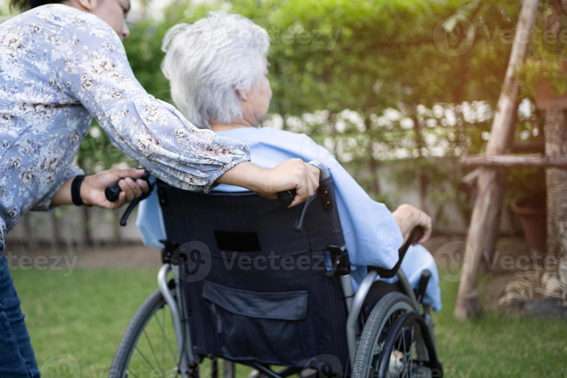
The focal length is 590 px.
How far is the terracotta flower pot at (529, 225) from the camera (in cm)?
372.9
